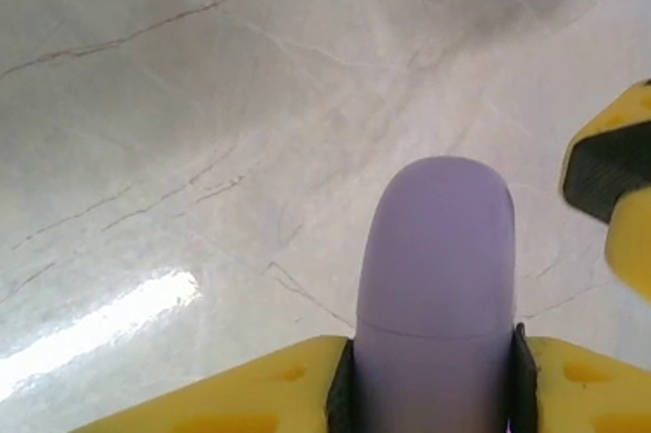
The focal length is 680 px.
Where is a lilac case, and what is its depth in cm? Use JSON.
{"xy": [436, 271], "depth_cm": 8.1}
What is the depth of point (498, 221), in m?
0.090
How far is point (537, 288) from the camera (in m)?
0.266
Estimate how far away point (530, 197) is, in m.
0.247
